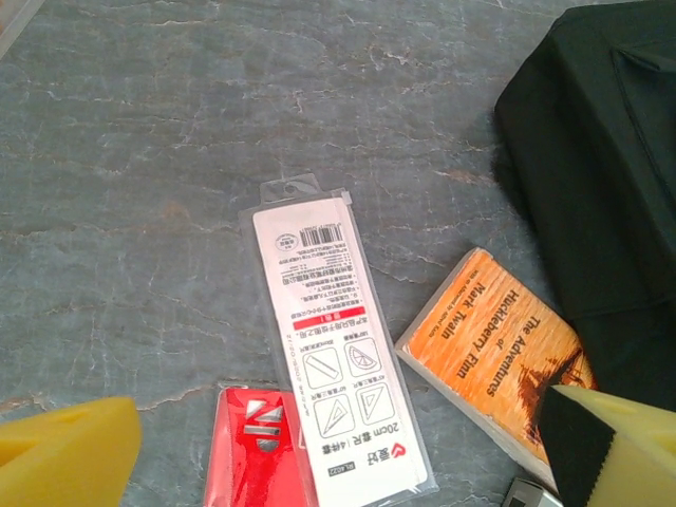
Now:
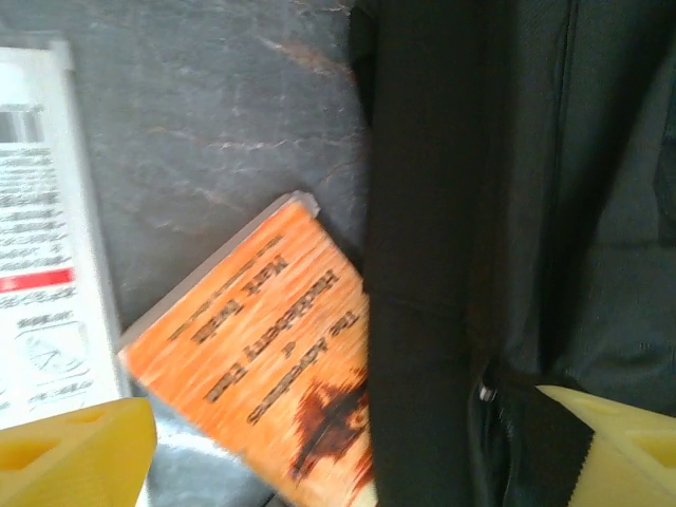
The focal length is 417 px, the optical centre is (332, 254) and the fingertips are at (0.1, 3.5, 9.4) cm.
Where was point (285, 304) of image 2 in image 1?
[490, 313]
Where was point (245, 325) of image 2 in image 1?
[470, 327]
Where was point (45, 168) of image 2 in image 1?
[345, 253]
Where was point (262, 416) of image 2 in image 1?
[496, 392]
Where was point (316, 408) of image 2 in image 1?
[530, 388]
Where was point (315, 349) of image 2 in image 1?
[517, 343]
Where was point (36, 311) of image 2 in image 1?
[351, 330]
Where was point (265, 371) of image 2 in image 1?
[489, 358]
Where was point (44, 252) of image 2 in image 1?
[350, 297]
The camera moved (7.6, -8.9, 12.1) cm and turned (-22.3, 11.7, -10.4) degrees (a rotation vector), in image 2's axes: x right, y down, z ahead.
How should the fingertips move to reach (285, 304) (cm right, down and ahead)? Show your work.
In image 1: (490, 313)
Lens distortion: small
Without the rotation = (490, 313) rotated by (22.3, -11.7, 10.4) degrees = (401, 169)
Parallax in y = 169 − 304 = -135 px
Pixels from centre = 169 − 254 = -85 px
Depth = (focal length × move down − pixels from centre × move ahead) / parallax = (417 × (-8.9) − (-85) × 12.1) / (-135) = (-3711.3 − (-1028.5)) / (-135) = -2682.8 / (-135) = 19.9 cm
Right of the camera = (x − centre x) × depth / focal length = (285 − 332) × 19.9 / 417 = -2.2 cm
Down from the camera = (y − centre y) × depth / focal length = (304 − 254) × 19.9 / 417 = 2.4 cm
From the fingertips = (right, down, depth) − fingertips = (-2.2, 2.4, 19.9) − (0.1, 3.5, 9.4) = (-2.3, -1.1, 10.5) cm
Is that point where the fingertips would close? no
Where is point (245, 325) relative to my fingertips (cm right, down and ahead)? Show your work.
In image 1: (470, 327)
Lens distortion: small
Without the rotation = (470, 327) rotated by (22.3, -11.7, 10.4) degrees = (380, 179)
Parallax in y = 179 − 325 = -146 px
Pixels from centre = 179 − 254 = -75 px
Depth = (focal length × move down − pixels from centre × move ahead) / parallax = (417 × (-8.9) − (-75) × 12.1) / (-146) = (-3711.3 − (-907.5)) / (-146) = -2803.8 / (-146) = 19.2 cm
Right of the camera = (x − centre x) × depth / focal length = (245 − 332) × 19.2 / 417 = -4.0 cm
Down from the camera = (y − centre y) × depth / focal length = (325 − 254) × 19.2 / 417 = 3.3 cm
From the fingertips = (right, down, depth) − fingertips = (-4.0, 3.3, 19.2) − (0.1, 3.5, 9.4) = (-4.1, -0.2, 9.8) cm
Is that point where the fingertips would close? no
